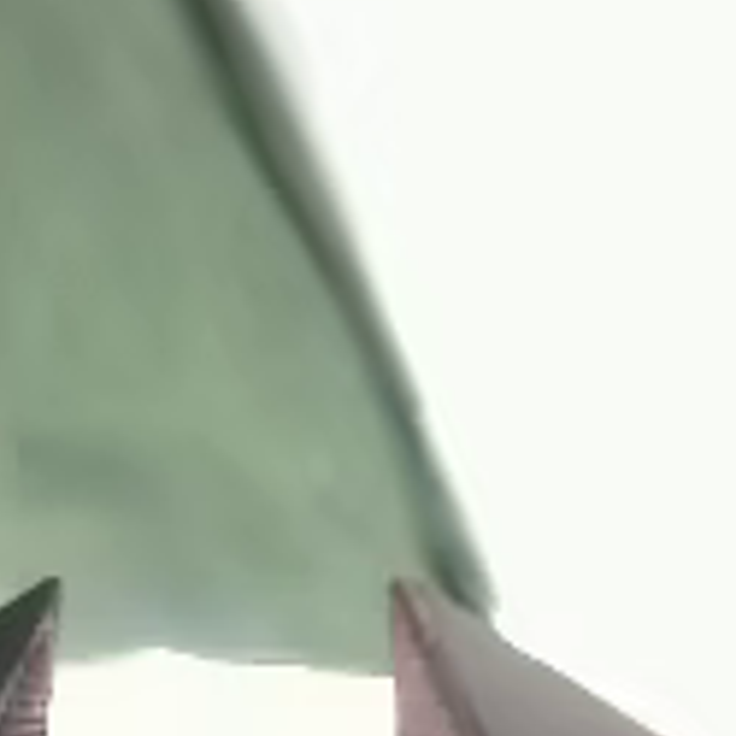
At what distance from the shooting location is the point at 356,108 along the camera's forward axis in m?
0.217

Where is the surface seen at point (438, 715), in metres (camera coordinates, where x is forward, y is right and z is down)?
(0.171, 0.009, 0.043)

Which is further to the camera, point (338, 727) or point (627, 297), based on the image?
point (338, 727)

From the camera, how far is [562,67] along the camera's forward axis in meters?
0.198

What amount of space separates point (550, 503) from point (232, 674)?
0.098 meters

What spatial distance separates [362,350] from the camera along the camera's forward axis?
0.238 meters

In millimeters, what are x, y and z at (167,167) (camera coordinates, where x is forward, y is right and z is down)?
(241, -36, -36)

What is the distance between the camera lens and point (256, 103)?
0.741 ft

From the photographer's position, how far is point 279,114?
8.84 inches

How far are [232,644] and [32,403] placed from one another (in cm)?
6.8

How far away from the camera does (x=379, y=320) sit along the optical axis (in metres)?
0.233

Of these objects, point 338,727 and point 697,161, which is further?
point 338,727

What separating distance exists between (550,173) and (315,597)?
107mm

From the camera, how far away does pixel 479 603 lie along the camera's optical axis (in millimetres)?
251

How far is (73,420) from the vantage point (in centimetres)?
28.3

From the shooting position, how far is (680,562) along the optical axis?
226 millimetres

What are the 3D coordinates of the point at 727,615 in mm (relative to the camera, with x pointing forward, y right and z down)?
(226, 57, 40)

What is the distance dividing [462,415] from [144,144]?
0.075 m

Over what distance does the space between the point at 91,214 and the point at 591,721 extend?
0.148 meters

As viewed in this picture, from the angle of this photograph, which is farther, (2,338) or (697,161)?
(2,338)

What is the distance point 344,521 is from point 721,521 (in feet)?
0.235
